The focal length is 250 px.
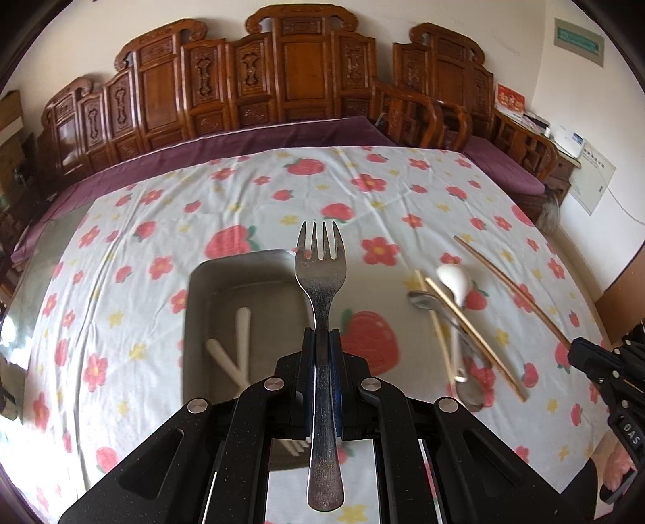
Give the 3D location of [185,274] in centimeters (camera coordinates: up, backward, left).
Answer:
(0.0, -30.1, 18.5)

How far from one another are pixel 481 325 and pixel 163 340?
387 mm

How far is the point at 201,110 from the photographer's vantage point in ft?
2.820

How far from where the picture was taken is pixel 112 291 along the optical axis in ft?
0.909

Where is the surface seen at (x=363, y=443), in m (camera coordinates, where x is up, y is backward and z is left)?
(-0.155, -0.186, -0.038)

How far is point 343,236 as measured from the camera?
0.349m

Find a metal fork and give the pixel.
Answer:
(321,265)

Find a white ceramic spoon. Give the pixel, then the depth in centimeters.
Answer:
(453, 277), 28.0 centimeters

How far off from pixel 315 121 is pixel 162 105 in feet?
2.476

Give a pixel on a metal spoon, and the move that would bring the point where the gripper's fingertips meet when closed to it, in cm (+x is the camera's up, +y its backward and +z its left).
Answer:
[423, 300], offset (0.3, -15.2, -12.4)

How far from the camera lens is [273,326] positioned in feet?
0.852

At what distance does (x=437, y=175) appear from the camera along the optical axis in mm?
484

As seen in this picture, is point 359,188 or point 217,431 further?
point 359,188

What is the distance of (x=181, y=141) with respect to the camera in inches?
36.62

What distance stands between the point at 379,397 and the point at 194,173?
56.9 cm

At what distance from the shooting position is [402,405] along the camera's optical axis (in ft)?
0.220

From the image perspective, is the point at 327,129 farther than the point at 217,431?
Yes

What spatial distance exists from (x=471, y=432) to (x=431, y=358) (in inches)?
8.12

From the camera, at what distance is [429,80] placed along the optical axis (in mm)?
902

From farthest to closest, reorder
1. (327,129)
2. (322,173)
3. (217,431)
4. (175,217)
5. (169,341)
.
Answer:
1. (327,129)
2. (322,173)
3. (175,217)
4. (169,341)
5. (217,431)

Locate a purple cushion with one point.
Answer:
(281,133)

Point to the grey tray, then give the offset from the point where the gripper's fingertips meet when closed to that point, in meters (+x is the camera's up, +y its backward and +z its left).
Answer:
[201,282], offset (0.026, -0.116, 0.131)
